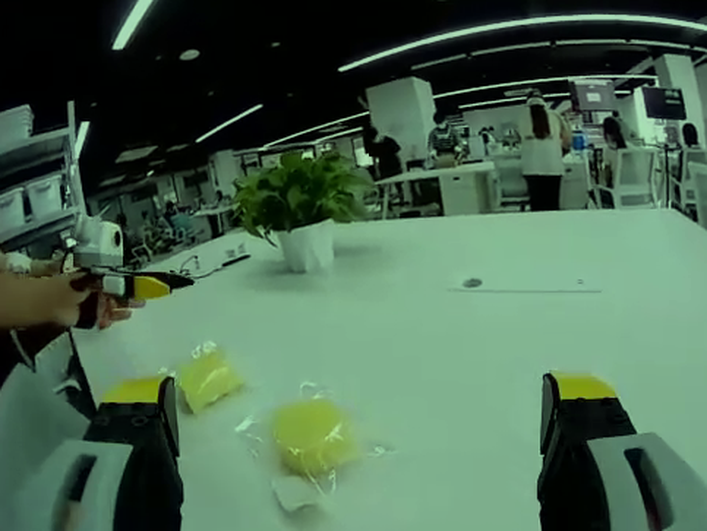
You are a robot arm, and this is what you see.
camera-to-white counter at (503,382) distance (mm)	306
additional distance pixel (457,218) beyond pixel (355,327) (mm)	548
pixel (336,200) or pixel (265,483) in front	pixel (265,483)
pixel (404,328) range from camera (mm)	474
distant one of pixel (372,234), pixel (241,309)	pixel (372,234)
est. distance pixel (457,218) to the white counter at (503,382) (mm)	838
